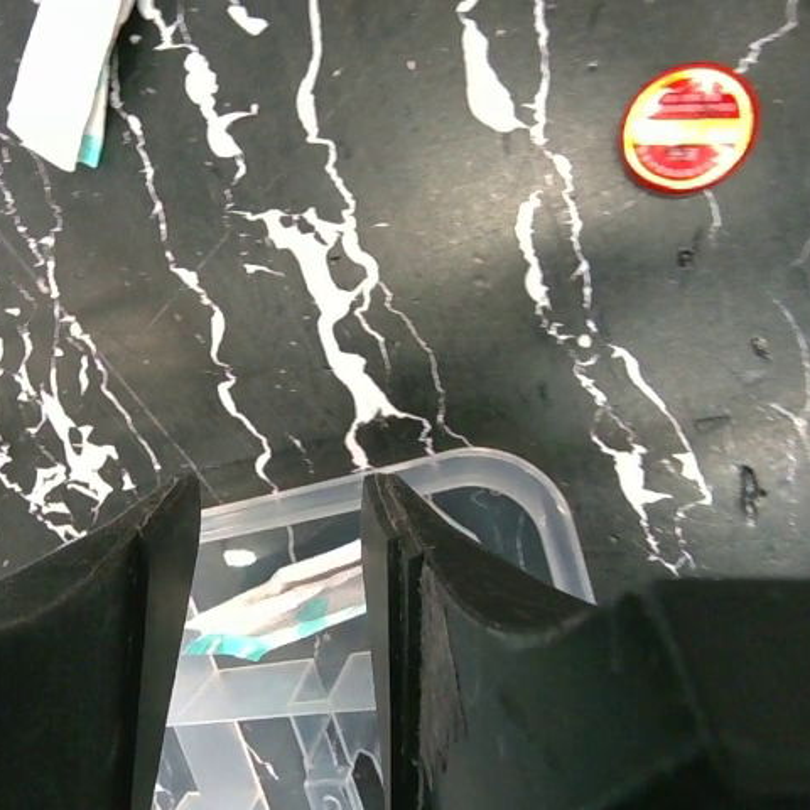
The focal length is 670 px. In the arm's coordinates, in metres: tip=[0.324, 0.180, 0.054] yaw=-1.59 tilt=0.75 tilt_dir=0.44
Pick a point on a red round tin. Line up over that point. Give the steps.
Red round tin: pixel (685, 127)
Spot straight below the gripper: (336, 442)
Error right in the image ≈ 0.078 m
Error up in the image ≈ 0.078 m
Image right, in the arm's axes = (cos(yaw), sin(yaw)) = (cos(-1.59), sin(-1.59)) = (-0.019, -1.000)
Image up, in the arm's axes = (-sin(yaw), cos(yaw)) = (1.000, -0.019)
Move = error right × image right + error up × image up = 0.078 × (-0.019, -1.000) + 0.078 × (1.000, -0.019) = (0.077, -0.079) m
Goal = tip + move = (0.324, 0.180) + (0.077, -0.079) = (0.401, 0.101) m
Distance to move = √(0.077² + (-0.079)²) = 0.110 m
Lined up before moving (within 0.02 m)? 0.110 ≥ 0.02, so no
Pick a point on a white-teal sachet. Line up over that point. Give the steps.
White-teal sachet: pixel (282, 616)
Spot straight below the gripper: (336, 442)
Error right in the image ≈ -0.013 m
Error up in the image ≈ -0.052 m
Image right, in the arm's axes = (cos(yaw), sin(yaw)) = (cos(-1.59), sin(-1.59)) = (-0.019, -1.000)
Image up, in the arm's axes = (-sin(yaw), cos(yaw)) = (1.000, -0.019)
Move = error right × image right + error up × image up = -0.013 × (-0.019, -1.000) + (-0.052) × (1.000, -0.019) = (-0.052, 0.014) m
Goal = tip + move = (0.324, 0.180) + (-0.052, 0.014) = (0.272, 0.194) m
Distance to move = √((-0.052)² + 0.014²) = 0.054 m
Lined up before moving (within 0.02 m)? 0.054 ≥ 0.02, so no
